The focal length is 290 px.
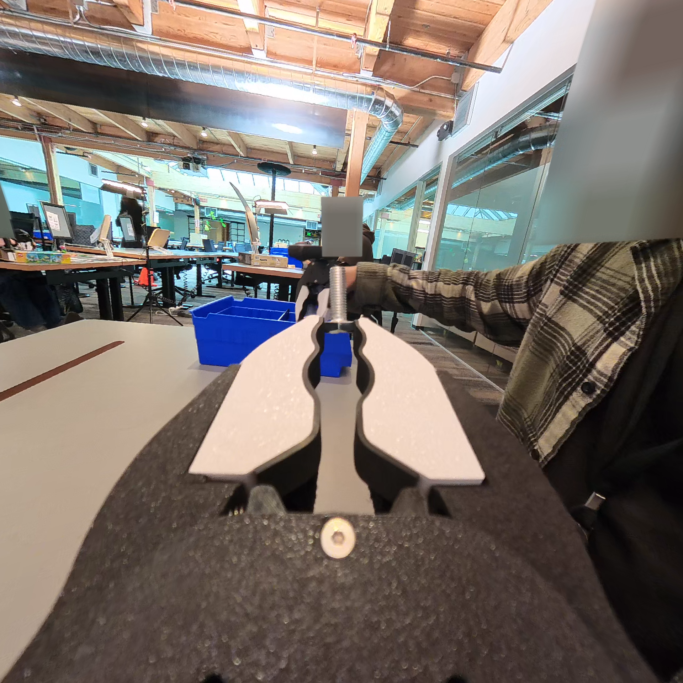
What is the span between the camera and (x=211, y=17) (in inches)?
121.87

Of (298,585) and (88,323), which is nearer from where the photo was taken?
(298,585)

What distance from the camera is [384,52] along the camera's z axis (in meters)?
3.26

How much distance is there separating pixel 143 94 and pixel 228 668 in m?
5.22

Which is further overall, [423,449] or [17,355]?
[17,355]

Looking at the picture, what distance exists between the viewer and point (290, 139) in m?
3.89

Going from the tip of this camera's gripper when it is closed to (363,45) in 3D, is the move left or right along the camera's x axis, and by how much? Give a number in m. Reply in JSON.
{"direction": "right", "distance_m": 0.229}

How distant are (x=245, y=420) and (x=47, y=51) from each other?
517.3 cm

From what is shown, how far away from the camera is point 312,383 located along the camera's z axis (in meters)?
0.09

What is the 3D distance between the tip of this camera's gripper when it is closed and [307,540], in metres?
0.10

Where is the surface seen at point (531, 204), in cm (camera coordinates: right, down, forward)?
(205.5, -147.8, 309.6)

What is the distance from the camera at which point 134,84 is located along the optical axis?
3.45m

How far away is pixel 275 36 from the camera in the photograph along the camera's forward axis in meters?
3.20

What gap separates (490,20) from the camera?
2830 millimetres

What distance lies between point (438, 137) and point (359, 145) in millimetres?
1131

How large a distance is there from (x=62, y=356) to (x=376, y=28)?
382.6cm

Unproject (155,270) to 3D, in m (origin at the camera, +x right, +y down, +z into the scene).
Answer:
(-3.145, -1.192, 4.839)

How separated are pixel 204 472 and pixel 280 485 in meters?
0.02

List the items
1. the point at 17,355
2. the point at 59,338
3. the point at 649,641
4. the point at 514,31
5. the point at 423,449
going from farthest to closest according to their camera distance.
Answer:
the point at 514,31, the point at 59,338, the point at 17,355, the point at 649,641, the point at 423,449

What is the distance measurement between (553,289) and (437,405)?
0.37 meters

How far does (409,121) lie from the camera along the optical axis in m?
4.48

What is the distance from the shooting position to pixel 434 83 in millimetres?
3478

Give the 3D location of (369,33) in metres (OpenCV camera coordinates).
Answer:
(0.273, -3.051, 2.839)

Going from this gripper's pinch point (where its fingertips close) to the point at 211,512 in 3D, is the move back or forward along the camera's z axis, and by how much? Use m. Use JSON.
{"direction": "back", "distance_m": 0.088}

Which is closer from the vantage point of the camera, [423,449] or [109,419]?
[423,449]

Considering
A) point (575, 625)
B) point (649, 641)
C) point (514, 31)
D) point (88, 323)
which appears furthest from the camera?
point (514, 31)

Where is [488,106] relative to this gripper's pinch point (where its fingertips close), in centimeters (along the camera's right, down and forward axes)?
(152.0, -241.4, 280.8)
